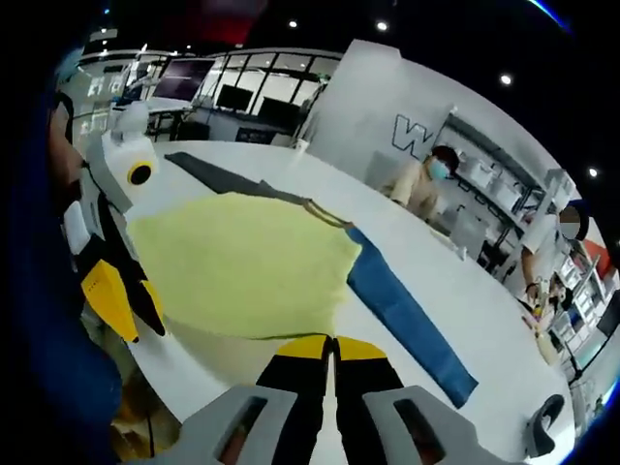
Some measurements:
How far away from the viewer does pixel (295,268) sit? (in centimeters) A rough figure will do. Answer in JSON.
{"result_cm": 30}
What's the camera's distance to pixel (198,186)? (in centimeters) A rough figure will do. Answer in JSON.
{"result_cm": 39}
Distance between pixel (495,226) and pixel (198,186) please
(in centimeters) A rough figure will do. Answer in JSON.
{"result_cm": 320}
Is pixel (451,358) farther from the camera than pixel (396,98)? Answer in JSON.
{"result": false}
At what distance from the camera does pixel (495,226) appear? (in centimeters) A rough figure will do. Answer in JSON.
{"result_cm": 212}
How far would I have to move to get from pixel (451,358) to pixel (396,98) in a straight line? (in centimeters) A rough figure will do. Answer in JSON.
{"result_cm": 306}
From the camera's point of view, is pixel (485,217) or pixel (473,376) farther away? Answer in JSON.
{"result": "pixel (485,217)"}
